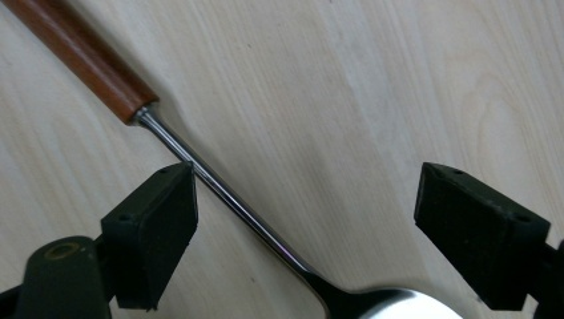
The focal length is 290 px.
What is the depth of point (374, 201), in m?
0.148
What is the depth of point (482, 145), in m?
0.151
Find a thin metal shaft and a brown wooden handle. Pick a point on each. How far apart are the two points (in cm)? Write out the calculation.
Thin metal shaft: pixel (148, 118), depth ≈ 12.3 cm
Brown wooden handle: pixel (49, 16), depth ≈ 11.4 cm
Offset in the image plane ≈ 5.3 cm
Depth offset = 12.3 - 11.4 = 0.9 cm
Straight-line distance = sqrt(offset in the image plane^2 + depth offset^2) = sqrt(5.3^2 + 0.9^2) = 5.4 cm
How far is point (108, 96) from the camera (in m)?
0.116
